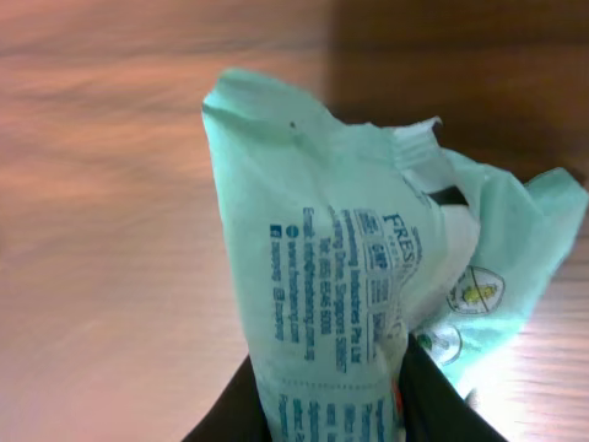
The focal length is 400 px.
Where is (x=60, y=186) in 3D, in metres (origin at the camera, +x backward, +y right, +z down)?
(-0.134, -0.075, -0.011)

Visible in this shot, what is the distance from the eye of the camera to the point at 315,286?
2.43 inches

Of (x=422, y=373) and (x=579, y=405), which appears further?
(x=579, y=405)

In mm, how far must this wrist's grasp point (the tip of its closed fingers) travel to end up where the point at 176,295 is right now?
62

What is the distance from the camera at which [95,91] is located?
0.373ft

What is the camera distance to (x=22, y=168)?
0.14 m

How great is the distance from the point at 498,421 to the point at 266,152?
101 millimetres

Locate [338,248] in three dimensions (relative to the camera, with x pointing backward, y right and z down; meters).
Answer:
(-0.061, 0.007, 0.004)

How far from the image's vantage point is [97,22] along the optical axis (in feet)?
0.34

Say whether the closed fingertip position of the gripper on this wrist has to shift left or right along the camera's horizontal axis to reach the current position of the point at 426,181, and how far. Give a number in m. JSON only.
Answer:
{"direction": "right", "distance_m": 0.021}

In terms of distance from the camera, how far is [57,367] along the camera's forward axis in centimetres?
18.1

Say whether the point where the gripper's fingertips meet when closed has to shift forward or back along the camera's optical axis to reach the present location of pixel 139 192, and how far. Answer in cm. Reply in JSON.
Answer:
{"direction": "forward", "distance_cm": 2.8}

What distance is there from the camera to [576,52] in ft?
0.23

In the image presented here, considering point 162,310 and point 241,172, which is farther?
point 162,310

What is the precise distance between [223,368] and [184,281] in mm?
35

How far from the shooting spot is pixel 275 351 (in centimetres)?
6.4

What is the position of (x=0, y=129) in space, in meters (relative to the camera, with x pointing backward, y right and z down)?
(-0.133, -0.094, -0.029)

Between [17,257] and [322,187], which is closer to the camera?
[322,187]

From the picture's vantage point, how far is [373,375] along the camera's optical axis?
0.06m

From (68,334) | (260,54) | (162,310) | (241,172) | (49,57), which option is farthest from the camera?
(68,334)

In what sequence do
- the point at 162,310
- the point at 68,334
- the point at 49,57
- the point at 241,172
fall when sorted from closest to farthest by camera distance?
the point at 241,172, the point at 49,57, the point at 162,310, the point at 68,334

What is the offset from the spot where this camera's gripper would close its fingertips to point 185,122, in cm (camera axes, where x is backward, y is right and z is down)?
(-1.2, -3.5, -6.0)

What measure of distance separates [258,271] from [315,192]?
1.6cm

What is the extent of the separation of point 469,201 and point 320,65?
0.04 metres

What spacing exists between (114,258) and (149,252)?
0.62 inches

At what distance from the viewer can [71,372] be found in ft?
0.58

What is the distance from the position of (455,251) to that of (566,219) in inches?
1.04
